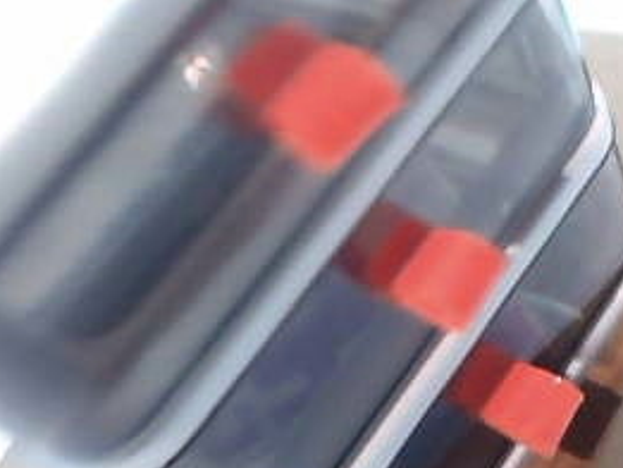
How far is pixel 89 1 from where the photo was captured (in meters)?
0.138

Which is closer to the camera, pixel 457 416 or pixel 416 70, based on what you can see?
pixel 416 70

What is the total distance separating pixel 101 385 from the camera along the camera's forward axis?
157mm

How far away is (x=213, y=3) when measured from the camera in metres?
0.147

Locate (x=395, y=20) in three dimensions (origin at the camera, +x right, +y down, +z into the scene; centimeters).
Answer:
(1.3, -3.4, 17.2)

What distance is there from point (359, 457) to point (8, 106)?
0.332 ft

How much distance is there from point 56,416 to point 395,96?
0.066 meters

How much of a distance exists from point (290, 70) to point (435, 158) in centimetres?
5.0

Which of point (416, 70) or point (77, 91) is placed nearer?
point (77, 91)

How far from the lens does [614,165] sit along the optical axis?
239 millimetres

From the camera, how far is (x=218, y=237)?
0.528 ft

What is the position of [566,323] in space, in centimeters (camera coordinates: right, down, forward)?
(6.0, 2.1, 25.0)

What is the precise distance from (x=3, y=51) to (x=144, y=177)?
0.079ft

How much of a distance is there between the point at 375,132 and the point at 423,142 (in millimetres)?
15

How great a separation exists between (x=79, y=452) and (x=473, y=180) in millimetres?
88

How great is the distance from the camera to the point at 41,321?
0.485 feet

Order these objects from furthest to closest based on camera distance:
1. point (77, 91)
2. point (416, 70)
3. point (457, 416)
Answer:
point (457, 416) → point (416, 70) → point (77, 91)

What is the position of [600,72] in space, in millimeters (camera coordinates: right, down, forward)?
(83, -47, 305)

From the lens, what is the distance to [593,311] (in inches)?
10.06

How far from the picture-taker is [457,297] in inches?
7.36

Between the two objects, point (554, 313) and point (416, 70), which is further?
point (554, 313)

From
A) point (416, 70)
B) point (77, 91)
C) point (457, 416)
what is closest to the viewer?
point (77, 91)

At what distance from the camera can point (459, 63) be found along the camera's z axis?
183 millimetres
